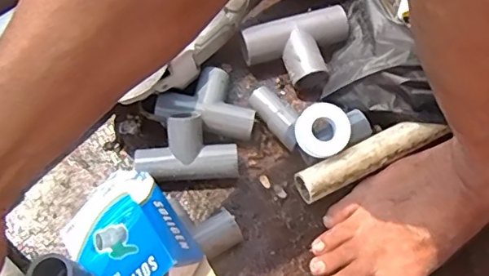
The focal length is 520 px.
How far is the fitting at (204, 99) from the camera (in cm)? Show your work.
Edge pixels: (157, 97), (254, 121)
Actual span: about 10.5 cm
Span in the image = sqrt((254 - 157)^2 + (121 - 97)^2) = 100 px
Distance = focal length * actual span / span in the image = 520 * 10.5 / 100 = 54.6 cm
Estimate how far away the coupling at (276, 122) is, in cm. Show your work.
Edge pixels: (250, 96), (296, 144)
Actual span: about 7.0 cm
Span in the image = sqrt((296 - 250)^2 + (144 - 96)^2) = 66 px
Distance = focal length * actual span / span in the image = 520 * 7.0 / 66 = 55.2 cm
